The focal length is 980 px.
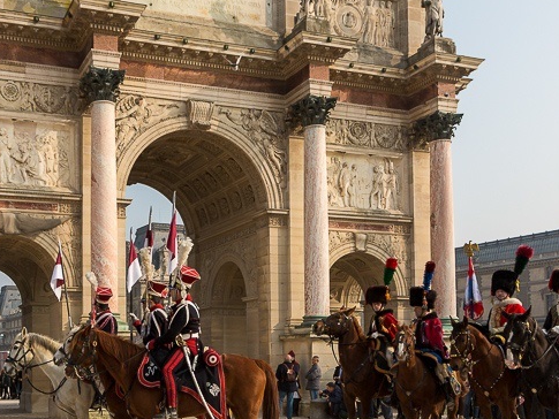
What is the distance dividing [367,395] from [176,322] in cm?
537

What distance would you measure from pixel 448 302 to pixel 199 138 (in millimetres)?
9144

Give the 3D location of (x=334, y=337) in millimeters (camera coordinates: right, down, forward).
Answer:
(961, 2232, 17150)

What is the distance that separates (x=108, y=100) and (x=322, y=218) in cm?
715

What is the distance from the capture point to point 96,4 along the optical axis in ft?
84.5

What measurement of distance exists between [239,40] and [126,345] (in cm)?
1779

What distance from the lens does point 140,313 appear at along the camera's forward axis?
52148 mm

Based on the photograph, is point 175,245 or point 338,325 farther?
point 175,245

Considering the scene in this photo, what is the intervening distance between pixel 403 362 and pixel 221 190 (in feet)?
56.6

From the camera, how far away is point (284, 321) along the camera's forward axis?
2941cm

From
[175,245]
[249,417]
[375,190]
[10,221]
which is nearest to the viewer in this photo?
[249,417]

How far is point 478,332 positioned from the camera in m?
15.1

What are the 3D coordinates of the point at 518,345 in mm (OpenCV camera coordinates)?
(3415, 1954, 14126)

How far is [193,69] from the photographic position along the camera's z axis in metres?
29.1

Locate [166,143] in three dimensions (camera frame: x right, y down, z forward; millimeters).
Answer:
(-3544, -2080, 30821)

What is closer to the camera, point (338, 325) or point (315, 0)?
point (338, 325)

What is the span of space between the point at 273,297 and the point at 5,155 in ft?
28.7

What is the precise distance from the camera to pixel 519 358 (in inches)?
558

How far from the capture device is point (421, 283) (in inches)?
1210

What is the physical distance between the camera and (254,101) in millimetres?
29900

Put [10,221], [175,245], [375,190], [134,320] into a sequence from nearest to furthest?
[134,320], [175,245], [10,221], [375,190]

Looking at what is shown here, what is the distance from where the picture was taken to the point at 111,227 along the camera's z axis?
26.5 meters

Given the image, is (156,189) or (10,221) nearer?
(10,221)
